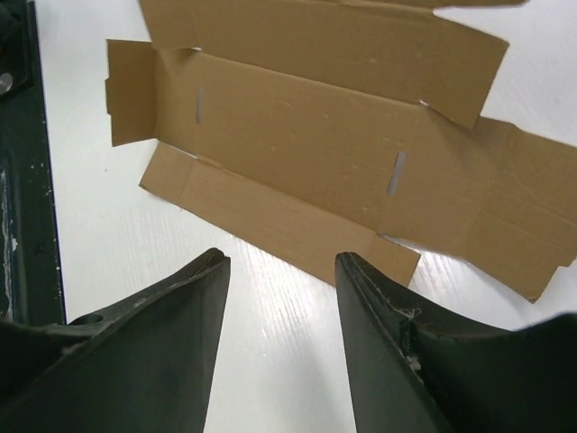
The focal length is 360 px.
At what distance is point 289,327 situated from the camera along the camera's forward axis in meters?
0.264

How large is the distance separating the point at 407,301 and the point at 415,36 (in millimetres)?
156

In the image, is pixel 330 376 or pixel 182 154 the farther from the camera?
pixel 182 154

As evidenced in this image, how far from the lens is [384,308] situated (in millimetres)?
84

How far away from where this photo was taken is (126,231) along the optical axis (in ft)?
1.092

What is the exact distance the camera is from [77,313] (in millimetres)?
331

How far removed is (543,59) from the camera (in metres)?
0.249

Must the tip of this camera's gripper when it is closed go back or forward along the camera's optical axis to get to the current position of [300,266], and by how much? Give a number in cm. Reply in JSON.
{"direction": "forward", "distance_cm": 12.2}

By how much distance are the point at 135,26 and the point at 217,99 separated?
7.64 inches

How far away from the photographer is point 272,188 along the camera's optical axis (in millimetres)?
292

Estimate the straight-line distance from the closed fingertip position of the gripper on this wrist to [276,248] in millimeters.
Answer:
132

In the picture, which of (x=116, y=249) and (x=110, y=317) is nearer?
(x=110, y=317)

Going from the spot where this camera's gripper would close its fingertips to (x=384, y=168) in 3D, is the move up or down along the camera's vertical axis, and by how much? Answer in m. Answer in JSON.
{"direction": "up", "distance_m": 0.049}

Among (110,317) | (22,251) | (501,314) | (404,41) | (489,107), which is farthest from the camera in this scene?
(22,251)

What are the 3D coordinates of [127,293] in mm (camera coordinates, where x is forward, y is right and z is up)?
(317, -143, -72)

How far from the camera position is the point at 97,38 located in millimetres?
409

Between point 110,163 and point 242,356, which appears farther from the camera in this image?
point 110,163

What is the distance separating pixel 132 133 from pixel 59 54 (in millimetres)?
211

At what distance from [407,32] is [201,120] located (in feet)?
0.593

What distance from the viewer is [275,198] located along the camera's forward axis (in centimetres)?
29.1

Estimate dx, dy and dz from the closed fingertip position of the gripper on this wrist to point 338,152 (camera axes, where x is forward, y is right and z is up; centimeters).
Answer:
(10.0, 3.9, 6.2)

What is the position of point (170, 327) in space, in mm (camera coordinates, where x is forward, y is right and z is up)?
(78, -25, -25)

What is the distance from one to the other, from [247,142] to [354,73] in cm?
10.5

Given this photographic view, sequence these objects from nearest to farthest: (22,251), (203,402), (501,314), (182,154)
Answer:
1. (203,402)
2. (501,314)
3. (182,154)
4. (22,251)

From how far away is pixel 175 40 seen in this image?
274 mm

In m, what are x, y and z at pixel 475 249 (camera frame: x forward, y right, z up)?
(0.225, 0.121, -0.023)

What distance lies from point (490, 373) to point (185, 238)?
290 mm
